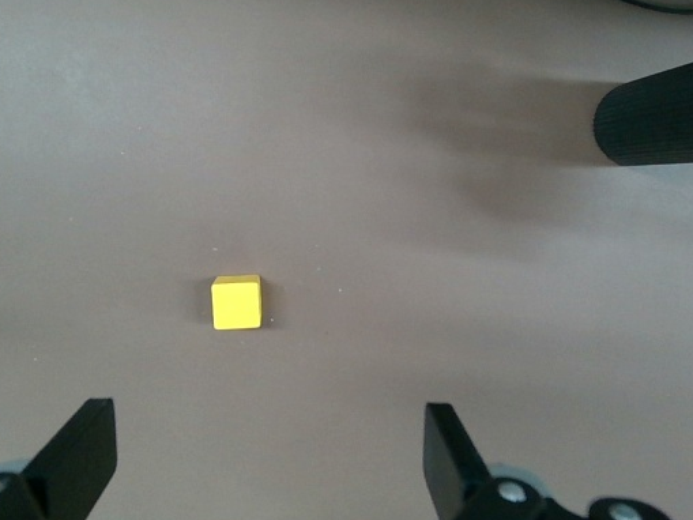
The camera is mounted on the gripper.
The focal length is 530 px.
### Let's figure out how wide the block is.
Roughly 50mm

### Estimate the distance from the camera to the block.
Roughly 558mm

